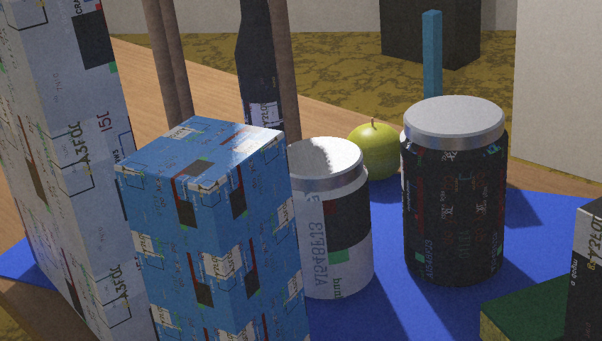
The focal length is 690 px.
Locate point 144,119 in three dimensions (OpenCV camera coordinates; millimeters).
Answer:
(-228, -74, 1002)

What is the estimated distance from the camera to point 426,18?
235.5cm

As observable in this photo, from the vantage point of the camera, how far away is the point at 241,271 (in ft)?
1.324

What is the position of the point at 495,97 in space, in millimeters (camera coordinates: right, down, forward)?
(737, -276, 2617)

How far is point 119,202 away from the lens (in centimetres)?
50.4

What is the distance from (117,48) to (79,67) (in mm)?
909

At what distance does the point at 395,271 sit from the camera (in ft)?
2.054

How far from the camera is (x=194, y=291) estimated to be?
414mm

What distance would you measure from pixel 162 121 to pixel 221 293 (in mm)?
623

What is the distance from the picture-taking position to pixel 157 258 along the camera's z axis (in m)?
0.420

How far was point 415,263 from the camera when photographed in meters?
0.602

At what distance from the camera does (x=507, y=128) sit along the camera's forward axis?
2.379 metres

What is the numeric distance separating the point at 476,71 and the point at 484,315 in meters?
2.474

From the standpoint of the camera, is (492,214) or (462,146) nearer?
(462,146)

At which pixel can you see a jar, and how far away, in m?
[331,216], 0.552 m

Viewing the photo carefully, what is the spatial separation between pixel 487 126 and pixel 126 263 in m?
0.296

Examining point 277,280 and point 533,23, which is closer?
point 277,280

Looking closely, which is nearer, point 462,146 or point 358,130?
point 462,146
